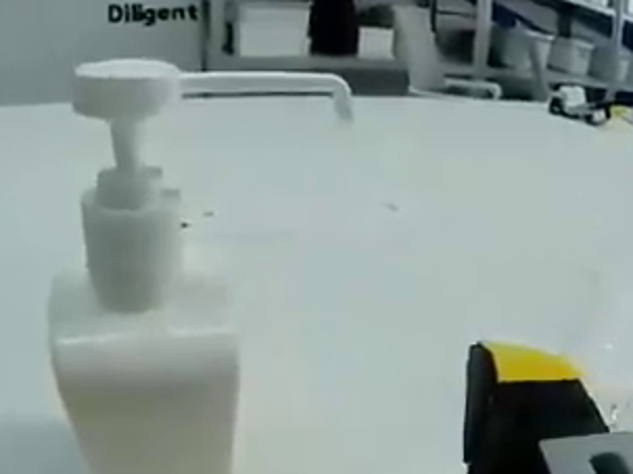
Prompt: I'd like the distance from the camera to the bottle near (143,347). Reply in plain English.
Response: It's about 5.0 inches away.

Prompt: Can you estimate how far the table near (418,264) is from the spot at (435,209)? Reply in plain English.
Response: ~5.1 inches

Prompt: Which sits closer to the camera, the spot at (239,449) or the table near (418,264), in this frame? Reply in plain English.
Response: I'd say the spot at (239,449).

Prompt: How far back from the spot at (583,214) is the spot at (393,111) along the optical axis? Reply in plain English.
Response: Around 17.1 inches, I think.

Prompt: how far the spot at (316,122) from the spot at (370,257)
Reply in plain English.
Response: Close to 18.9 inches.

